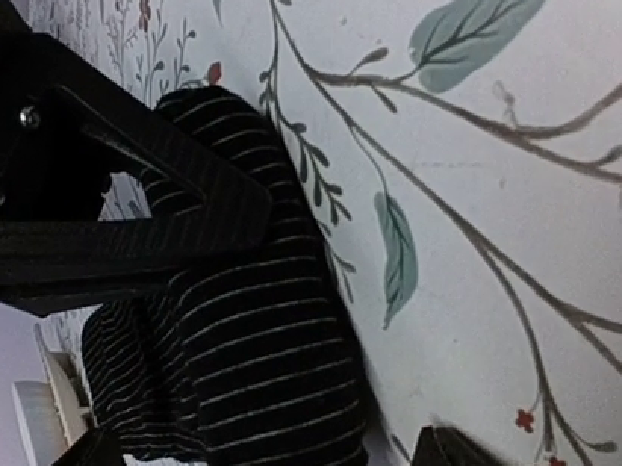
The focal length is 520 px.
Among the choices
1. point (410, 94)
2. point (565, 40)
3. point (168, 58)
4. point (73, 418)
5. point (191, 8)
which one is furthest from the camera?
point (73, 418)

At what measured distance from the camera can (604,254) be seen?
2.66 inches

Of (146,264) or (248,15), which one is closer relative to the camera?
(146,264)

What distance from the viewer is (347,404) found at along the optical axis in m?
0.108

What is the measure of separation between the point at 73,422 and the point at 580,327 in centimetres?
48.2

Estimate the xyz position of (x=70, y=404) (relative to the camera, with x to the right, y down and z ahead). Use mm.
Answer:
(-232, 173, 451)

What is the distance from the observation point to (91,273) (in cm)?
11.1

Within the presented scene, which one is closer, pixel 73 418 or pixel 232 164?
pixel 232 164

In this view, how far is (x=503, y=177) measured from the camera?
0.081 m

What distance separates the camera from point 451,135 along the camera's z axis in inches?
3.46

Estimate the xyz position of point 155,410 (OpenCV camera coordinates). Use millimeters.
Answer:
(-63, 74, 198)

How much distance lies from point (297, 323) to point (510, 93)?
0.064 meters

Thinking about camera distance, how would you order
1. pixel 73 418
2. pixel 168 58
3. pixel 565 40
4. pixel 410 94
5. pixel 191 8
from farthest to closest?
pixel 73 418, pixel 168 58, pixel 191 8, pixel 410 94, pixel 565 40

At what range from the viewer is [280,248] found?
0.383ft

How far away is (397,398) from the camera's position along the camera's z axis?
0.108m

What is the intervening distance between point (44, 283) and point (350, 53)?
0.097 m

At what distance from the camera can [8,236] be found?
0.333 feet

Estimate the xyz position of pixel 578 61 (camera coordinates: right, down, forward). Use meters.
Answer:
(0.040, -0.024, 0.066)

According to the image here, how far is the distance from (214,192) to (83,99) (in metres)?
0.041

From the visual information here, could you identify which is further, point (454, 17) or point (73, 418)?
point (73, 418)

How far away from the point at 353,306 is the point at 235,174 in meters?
0.041

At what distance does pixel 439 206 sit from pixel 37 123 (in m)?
0.096

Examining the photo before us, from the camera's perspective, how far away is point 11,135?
4.26 inches
